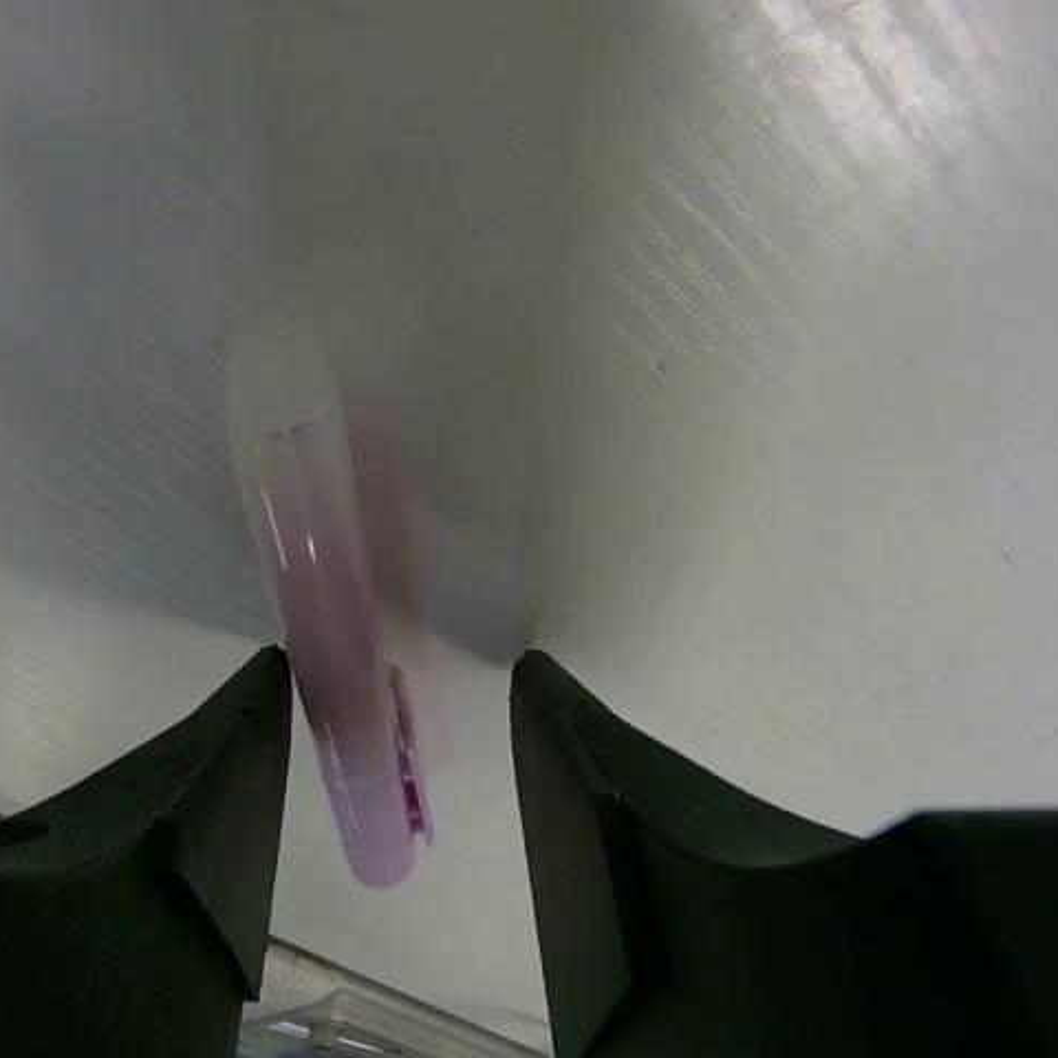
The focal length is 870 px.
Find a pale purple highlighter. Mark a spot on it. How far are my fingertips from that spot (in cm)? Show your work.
Where the fingertips would meet: pixel (400, 666), depth ≈ 14.9 cm
Pale purple highlighter: pixel (285, 417), depth ≈ 11.4 cm
Ahead = object depth − fingertip depth = 11.4 − 14.9 = -3.5 cm
Right of the fingertips ≈ -1.4 cm
Down from the fingertips ≈ -3.8 cm
Straight-line distance = √(ahead² + right² + down²) = √((-3.5)² + (-1.4)² + (-3.8)²) = 5.4 cm
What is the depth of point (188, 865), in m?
0.076
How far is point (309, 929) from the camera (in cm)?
25.0
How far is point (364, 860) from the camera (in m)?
0.169
